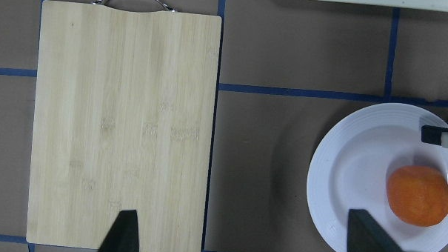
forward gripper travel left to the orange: 10.3 inches.
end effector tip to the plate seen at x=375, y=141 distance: 14.9 inches.
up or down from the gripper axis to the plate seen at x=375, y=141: Down.
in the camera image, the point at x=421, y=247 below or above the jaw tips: Below.
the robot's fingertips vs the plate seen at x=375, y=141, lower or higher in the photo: Lower.
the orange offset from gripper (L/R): Right by 9.6 inches.
